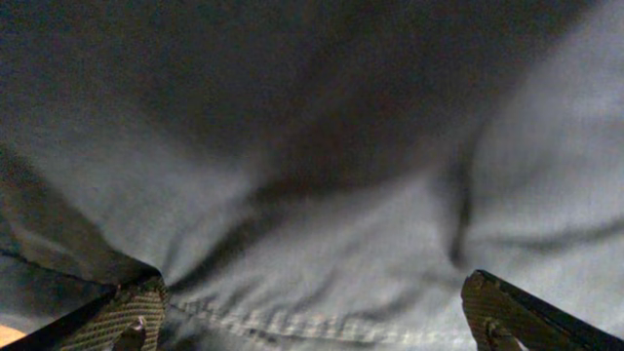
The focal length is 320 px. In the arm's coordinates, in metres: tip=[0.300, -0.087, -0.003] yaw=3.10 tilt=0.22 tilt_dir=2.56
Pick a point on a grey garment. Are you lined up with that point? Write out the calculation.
Grey garment: pixel (328, 157)
Where the gripper would land: (302, 245)
Error right in the image ≈ 0.008 m
Error up in the image ≈ 0.034 m
Image right, in the arm's axes = (cos(yaw), sin(yaw)) = (cos(3.10), sin(3.10)) = (-0.999, 0.042)
Image up, in the arm's axes = (-sin(yaw), cos(yaw)) = (-0.042, -0.999)
Move = error right × image right + error up × image up = 0.008 × (-0.999, 0.042) + 0.034 × (-0.042, -0.999) = (-0.009, -0.034) m
New position = tip + move = (0.300, -0.087) + (-0.009, -0.034) = (0.291, -0.121) m
Distance to move = √((-0.009)² + (-0.034)²) = 0.035 m
Lined up (within 0.02 m)? 0.035 ≥ 0.02, so no
